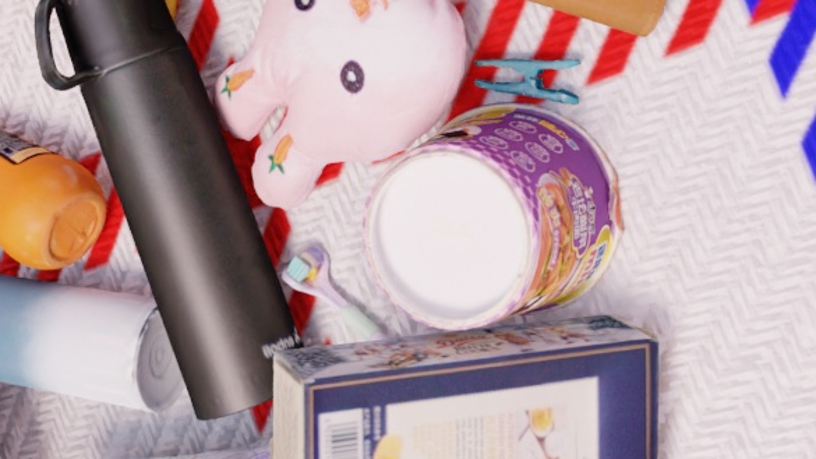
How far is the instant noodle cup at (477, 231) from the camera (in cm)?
61.2
